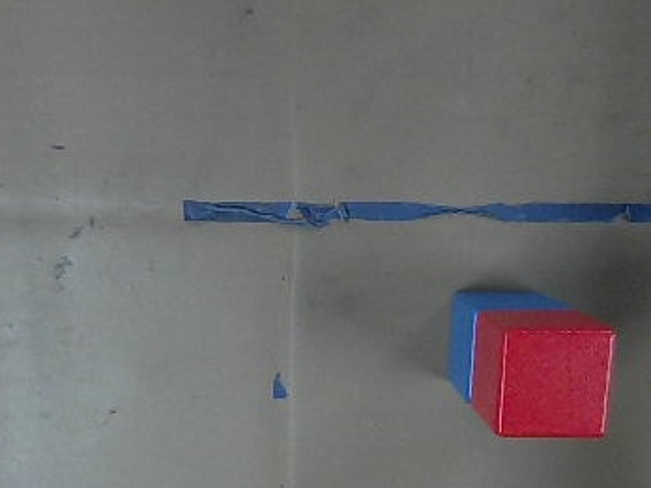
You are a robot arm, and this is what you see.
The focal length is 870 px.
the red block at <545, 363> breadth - 60 millimetres
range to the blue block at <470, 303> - 435 millimetres
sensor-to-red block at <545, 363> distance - 371 millimetres
